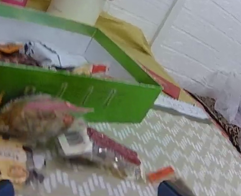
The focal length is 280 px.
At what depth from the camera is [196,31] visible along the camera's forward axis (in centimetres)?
96.8

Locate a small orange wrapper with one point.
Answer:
[161,173]

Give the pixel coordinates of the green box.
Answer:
(47, 89)

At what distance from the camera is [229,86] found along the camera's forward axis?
3.527 ft

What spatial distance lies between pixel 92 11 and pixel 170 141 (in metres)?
0.40

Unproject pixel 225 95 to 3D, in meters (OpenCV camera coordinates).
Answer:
(0.416, -0.013, 1.041)

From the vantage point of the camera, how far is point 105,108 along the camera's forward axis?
36.7 cm

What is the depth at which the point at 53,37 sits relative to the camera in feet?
1.62

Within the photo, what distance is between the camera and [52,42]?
49.7 cm

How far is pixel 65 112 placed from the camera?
0.26 meters

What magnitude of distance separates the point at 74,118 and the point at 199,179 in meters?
0.22

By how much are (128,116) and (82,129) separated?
0.14 metres

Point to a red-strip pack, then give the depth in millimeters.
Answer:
(110, 154), 286 millimeters

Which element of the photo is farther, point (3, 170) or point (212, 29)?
point (212, 29)

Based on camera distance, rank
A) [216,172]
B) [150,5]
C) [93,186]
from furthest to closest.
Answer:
[150,5] → [216,172] → [93,186]

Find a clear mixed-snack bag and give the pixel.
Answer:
(36, 119)

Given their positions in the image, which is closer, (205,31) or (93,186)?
(93,186)

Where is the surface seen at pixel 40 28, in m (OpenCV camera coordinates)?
(-0.139, -0.124, 0.467)

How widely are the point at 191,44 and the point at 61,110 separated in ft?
2.73

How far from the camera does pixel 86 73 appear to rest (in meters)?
0.41

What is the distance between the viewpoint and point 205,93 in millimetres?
1169
